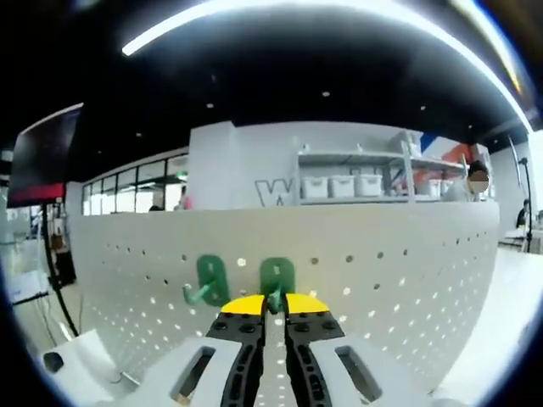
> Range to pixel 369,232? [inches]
4.6
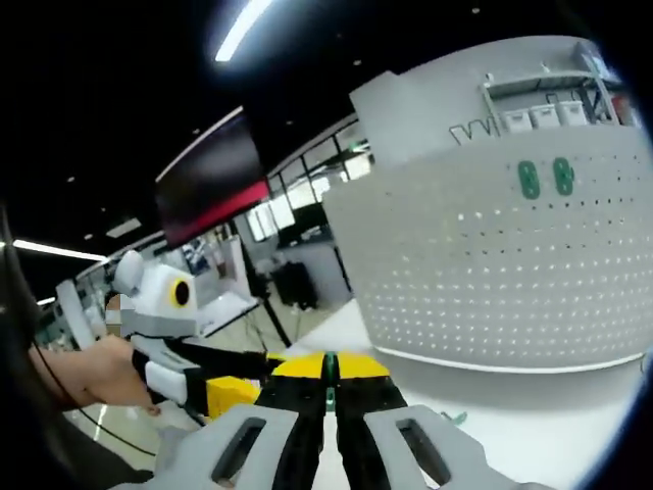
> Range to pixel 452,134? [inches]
78.2
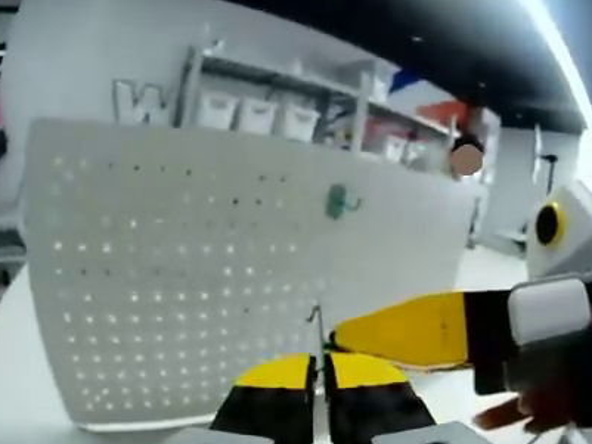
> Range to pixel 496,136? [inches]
175.4
